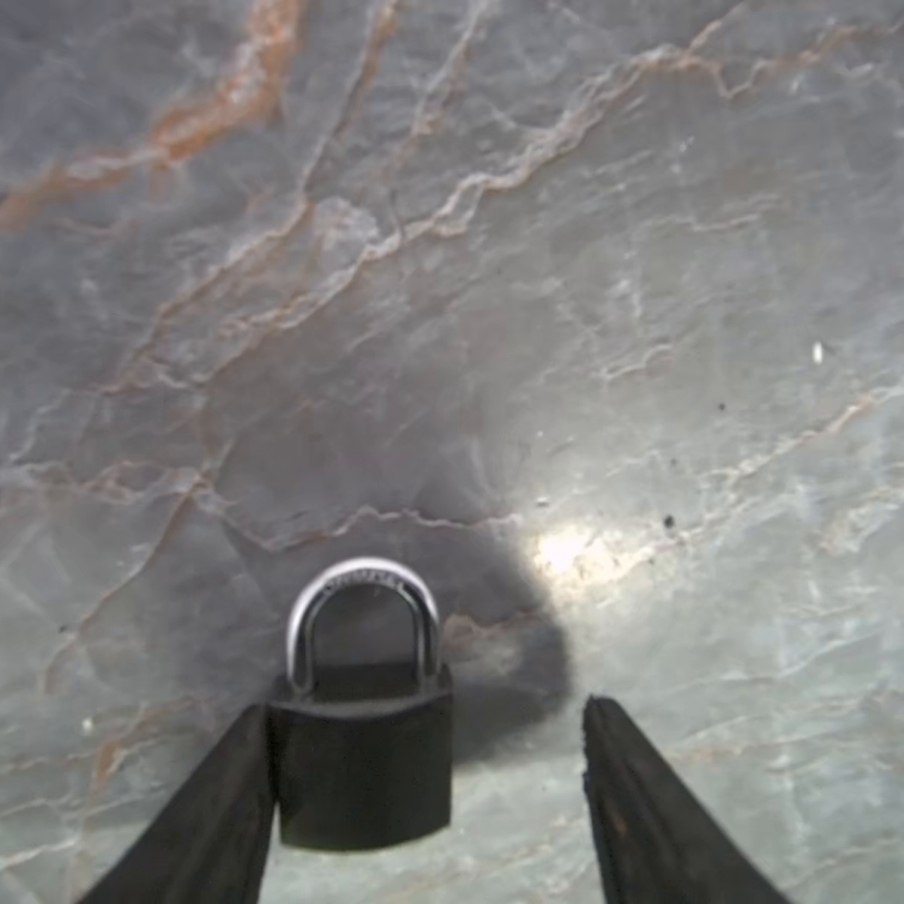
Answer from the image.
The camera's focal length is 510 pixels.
Does the black padlock need to move down or up in the image so that it reaches the silver shackle?
Up
Please say whether the black padlock is narrow enough for gripper fingers that open to 5 cm.
Yes
